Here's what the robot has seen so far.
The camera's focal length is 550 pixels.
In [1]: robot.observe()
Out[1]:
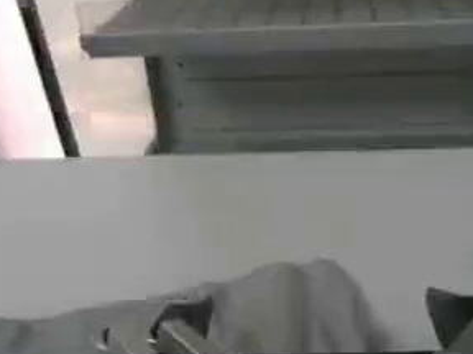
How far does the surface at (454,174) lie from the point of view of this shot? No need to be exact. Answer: approximately 13 in
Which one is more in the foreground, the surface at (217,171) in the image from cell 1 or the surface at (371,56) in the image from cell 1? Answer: the surface at (217,171) in the image from cell 1
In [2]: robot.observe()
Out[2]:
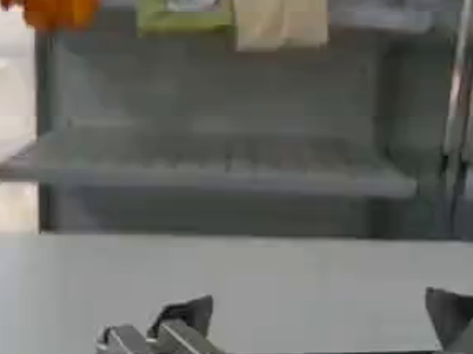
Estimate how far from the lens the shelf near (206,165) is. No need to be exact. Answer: approximately 49 in
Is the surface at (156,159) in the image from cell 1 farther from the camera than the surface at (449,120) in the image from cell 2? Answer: no
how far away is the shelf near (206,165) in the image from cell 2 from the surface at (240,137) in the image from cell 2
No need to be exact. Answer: approximately 11 in
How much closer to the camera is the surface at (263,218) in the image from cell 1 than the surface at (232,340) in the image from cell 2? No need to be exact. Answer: 5 in
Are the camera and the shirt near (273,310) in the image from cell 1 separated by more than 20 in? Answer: no
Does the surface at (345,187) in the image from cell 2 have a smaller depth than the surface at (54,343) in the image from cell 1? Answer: no
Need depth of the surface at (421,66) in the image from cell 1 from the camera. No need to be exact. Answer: approximately 47 in
